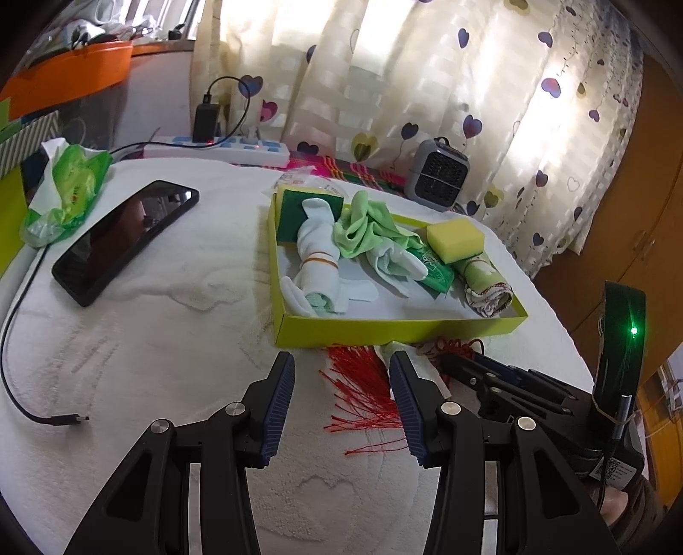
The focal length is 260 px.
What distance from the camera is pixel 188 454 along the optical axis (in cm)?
6.0

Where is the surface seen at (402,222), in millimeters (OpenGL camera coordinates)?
(76, 82, -308)

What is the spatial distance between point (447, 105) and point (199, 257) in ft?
1.989

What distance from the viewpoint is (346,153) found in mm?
532

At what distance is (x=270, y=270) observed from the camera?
0.211 metres

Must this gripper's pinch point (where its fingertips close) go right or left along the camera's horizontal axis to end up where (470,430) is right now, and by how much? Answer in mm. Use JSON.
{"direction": "right", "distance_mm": 39}

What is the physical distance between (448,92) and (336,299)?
0.551 metres

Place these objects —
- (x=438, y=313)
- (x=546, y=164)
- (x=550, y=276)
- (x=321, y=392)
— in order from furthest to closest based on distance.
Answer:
(x=550, y=276), (x=546, y=164), (x=438, y=313), (x=321, y=392)

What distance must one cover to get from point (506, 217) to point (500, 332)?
2.408 feet

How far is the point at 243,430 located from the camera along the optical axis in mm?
70

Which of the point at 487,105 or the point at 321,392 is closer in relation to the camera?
the point at 321,392

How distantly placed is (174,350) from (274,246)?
10.5cm

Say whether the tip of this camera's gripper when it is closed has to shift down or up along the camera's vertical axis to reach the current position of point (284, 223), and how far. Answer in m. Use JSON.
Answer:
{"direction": "up", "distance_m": 0.092}

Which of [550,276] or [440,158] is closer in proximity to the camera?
[440,158]

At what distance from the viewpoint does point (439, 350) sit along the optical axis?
0.670 ft

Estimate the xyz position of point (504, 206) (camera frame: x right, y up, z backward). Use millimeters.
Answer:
(531, 268, -699)

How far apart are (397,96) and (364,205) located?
415 millimetres

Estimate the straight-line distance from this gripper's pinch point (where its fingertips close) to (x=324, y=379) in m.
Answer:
0.046

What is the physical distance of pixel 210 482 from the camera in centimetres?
4.5

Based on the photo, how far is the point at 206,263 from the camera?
0.199 m

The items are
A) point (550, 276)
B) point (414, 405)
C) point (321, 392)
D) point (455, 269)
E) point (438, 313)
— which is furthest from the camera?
point (550, 276)

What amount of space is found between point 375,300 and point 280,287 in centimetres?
9.9

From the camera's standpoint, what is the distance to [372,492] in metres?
0.122

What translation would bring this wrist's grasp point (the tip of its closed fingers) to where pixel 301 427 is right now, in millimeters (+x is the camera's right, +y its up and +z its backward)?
(-23, -47, -10)

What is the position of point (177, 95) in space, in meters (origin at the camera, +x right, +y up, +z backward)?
(-0.314, 0.375, -0.329)

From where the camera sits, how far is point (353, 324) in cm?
16.5

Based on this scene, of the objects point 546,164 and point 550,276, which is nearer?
point 546,164
